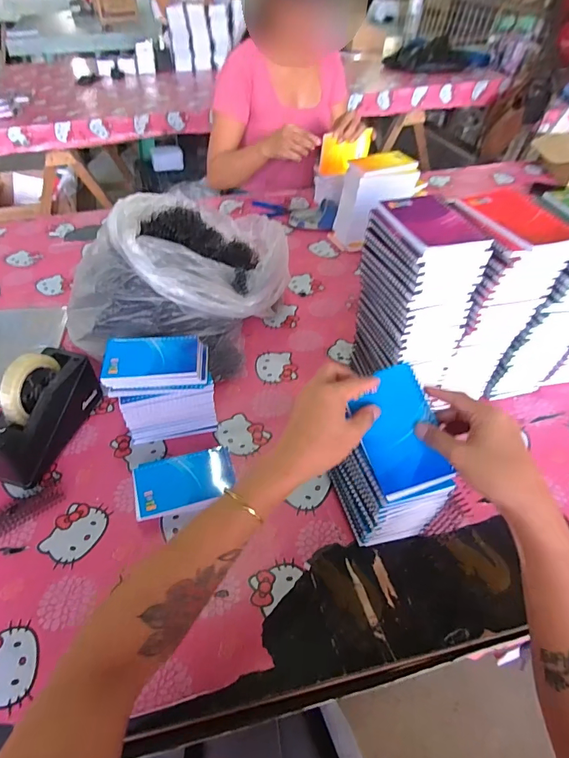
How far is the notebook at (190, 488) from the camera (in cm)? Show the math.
Opposite edges: (134, 495), (234, 473)
Actual size ≈ 14.0 cm
Apparent size = √((234 - 134)² + (495 - 473)²) = 102 px
Focal length ≈ 420 px
Depth = focal length · actual size / apparent size = 420 · 14.0 / 102 = 57.6 cm
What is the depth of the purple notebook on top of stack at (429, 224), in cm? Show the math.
Opposite edges: (371, 216), (492, 240)
Actual size ≈ 14.9 cm
Apparent size = √((492 - 371)² + (240 - 216)²) = 123 px
Depth = focal length · actual size / apparent size = 420 · 14.9 / 123 = 50.9 cm
